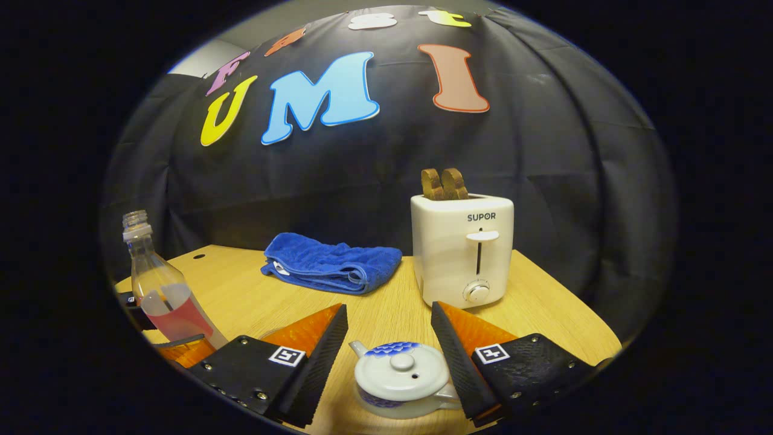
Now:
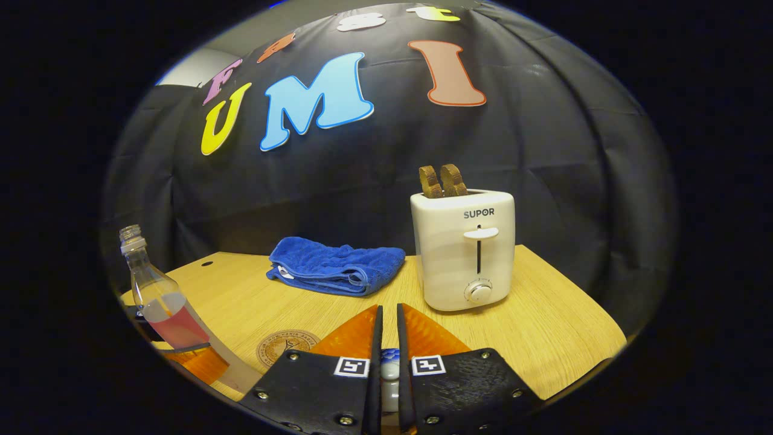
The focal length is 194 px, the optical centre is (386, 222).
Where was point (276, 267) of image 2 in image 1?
[272, 262]
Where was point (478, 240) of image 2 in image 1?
[479, 242]
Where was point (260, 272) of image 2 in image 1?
[254, 267]
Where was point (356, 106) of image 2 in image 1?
[361, 105]
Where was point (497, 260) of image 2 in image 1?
[495, 262]
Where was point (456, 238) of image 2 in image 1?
[458, 240]
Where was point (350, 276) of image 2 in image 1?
[349, 274]
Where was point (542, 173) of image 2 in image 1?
[539, 181]
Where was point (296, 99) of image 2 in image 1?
[302, 94]
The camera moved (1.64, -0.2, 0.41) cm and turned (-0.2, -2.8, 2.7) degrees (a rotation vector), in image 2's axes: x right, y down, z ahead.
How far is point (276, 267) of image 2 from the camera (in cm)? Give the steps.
Match in image 1: (272, 262)
Lens distortion: too large to triangulate
Depth ≈ 36.6 cm
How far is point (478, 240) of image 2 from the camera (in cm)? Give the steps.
Match in image 1: (479, 242)
Lens distortion: small
Corrected for the turn = (479, 242) rotated by (0.2, 2.8, -2.7) degrees = (492, 237)
Shift in x = 492 - 478 = 14 px
Pixels from centre = 492 - 386 = 106 px
Depth = (focal length · move right - pixels from centre · move ahead) / shift = (194 · 1.64 - 106 · 0.41) / 14 = (318.16 - 43.46) / 14 = 274.7 / 14 = 19.6 cm
